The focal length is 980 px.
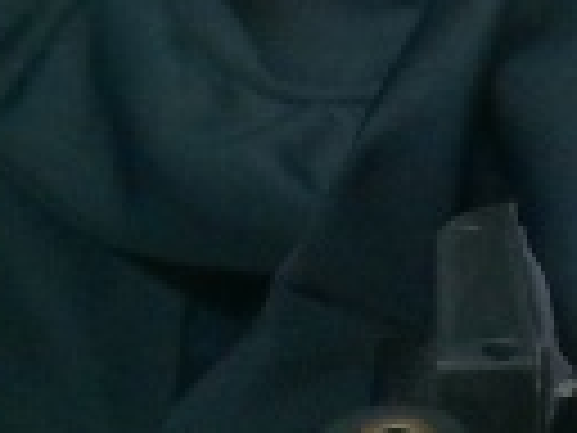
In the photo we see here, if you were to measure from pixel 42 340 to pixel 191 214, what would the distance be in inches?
1.47

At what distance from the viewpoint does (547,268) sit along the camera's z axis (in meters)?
0.103

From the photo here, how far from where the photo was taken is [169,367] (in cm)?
17.7

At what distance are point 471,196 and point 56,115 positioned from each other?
0.283 feet

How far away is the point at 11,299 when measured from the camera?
18.3cm

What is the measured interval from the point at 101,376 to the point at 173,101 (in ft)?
0.165

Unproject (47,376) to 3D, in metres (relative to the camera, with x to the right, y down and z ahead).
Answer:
(-0.041, 0.028, 0.182)

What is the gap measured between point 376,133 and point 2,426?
9.9 centimetres

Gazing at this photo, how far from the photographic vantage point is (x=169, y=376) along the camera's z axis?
177 millimetres

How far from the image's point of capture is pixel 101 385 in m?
0.180

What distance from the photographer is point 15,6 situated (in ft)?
0.603

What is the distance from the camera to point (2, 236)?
18.2 centimetres

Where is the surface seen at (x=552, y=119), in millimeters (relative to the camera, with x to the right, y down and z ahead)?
(31, -11, 111)

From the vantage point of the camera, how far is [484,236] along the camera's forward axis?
0.333 ft

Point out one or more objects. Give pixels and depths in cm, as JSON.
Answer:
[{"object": "black garment", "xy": [561, 38], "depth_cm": 11.7}]
